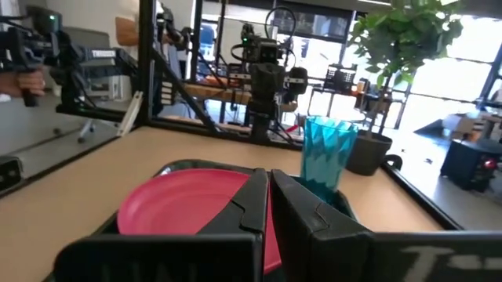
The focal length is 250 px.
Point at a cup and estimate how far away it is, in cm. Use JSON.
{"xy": [330, 133], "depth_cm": 43.1}
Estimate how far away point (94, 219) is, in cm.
36.0
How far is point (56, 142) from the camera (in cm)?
292.6
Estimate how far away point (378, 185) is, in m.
0.635
